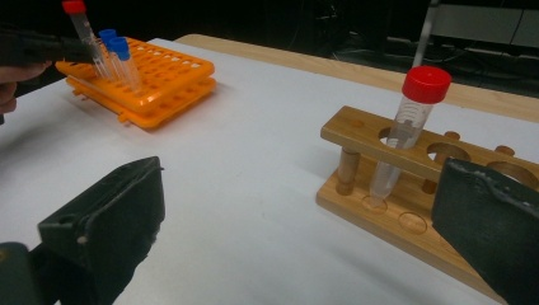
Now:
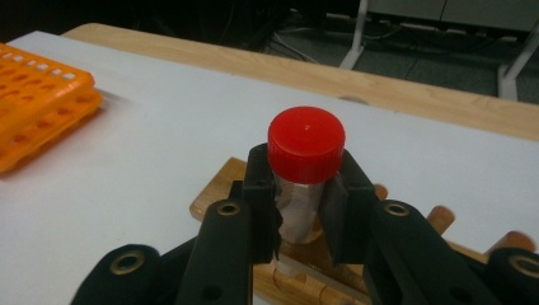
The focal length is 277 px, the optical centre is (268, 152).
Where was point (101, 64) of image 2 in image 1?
hidden
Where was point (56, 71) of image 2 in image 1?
[186, 62]
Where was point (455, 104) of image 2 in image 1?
[523, 107]
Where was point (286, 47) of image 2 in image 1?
hidden
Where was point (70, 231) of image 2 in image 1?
[202, 168]
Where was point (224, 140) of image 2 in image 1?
[312, 119]
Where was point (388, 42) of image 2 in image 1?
[450, 66]
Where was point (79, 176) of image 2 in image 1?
[203, 135]
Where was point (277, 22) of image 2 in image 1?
[337, 43]
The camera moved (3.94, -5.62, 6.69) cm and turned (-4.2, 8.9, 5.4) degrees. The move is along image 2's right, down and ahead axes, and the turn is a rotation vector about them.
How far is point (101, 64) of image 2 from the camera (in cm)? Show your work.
Match in image 1: hidden, so can't triangulate
Depth by eye: about 39.1 cm
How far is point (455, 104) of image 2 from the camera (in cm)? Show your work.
Match in image 1: (523, 107)
Lens distortion: small
Corrected for the turn = (523, 107) rotated by (4.2, -8.9, -5.4) degrees = (451, 73)
Shift in y = 73 - 104 = -31 px
Pixels from centre = 73 - 152 = -79 px
Depth = (focal length * move down - pixels from centre * move ahead) / shift = (277 * (-5.62) - (-79) * 6.69) / (-31) = (-1556.74 - (-528.51)) / (-31) = -1028.23 / (-31) = 33.2 cm
